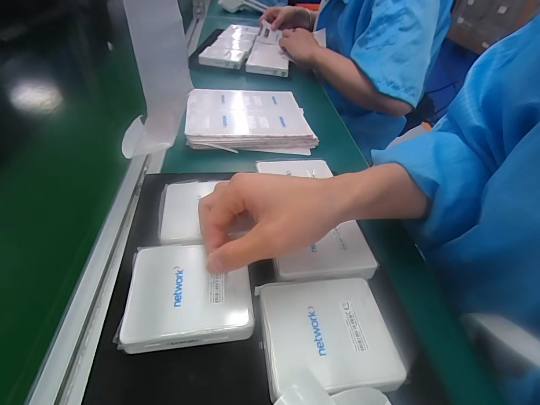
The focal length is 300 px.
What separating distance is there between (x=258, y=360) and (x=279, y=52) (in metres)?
0.706

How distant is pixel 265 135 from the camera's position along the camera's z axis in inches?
17.27

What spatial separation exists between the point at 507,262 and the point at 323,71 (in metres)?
0.506

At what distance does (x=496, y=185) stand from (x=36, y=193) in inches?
37.92

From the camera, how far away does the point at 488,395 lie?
24.2cm

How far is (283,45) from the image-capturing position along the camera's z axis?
0.702 metres

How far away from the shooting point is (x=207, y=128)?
43.9 cm

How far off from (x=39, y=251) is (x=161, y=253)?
2.421 ft

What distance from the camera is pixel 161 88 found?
16.0cm

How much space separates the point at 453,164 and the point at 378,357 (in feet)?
0.602

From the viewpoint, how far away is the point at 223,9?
113.6cm

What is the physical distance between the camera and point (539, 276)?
0.674 ft

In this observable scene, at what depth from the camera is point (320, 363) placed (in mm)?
212

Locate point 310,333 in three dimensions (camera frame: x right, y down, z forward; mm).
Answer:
(30, 97, 228)

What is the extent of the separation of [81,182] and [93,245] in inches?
7.39

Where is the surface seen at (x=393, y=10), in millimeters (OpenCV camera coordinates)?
(228, -356, 530)

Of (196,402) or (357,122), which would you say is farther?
(357,122)

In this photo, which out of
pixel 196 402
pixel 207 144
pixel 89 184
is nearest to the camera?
pixel 196 402

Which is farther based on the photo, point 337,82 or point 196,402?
point 337,82

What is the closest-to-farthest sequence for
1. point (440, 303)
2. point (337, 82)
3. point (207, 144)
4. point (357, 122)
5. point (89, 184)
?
point (440, 303), point (207, 144), point (337, 82), point (357, 122), point (89, 184)

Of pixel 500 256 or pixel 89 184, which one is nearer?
pixel 500 256

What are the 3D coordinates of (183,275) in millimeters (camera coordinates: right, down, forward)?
(-72, 60, 252)

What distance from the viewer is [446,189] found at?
0.888 feet
